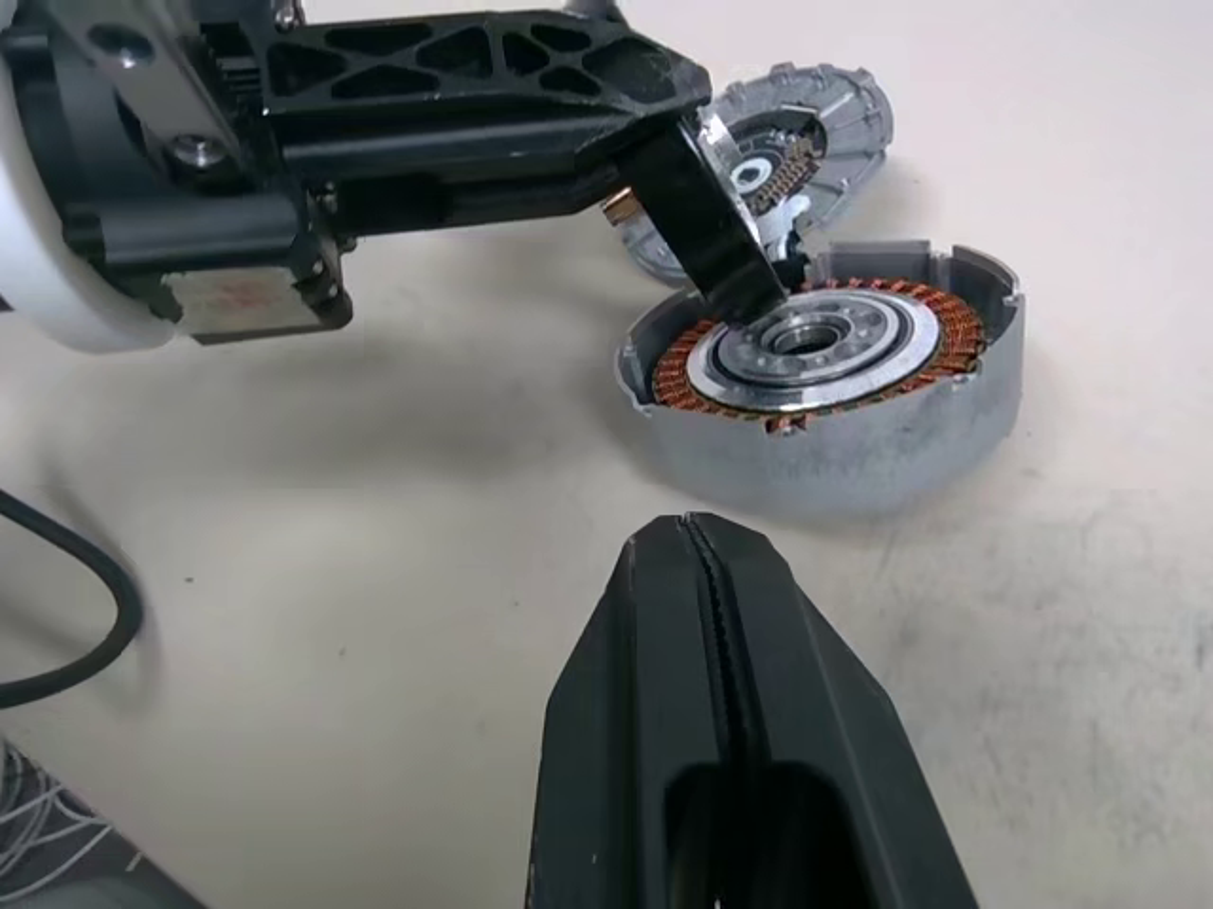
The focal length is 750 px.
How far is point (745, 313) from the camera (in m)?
0.177
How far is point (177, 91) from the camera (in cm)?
10.3
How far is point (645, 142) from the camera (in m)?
0.138
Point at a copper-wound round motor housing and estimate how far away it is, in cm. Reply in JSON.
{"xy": [840, 406], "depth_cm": 16.6}
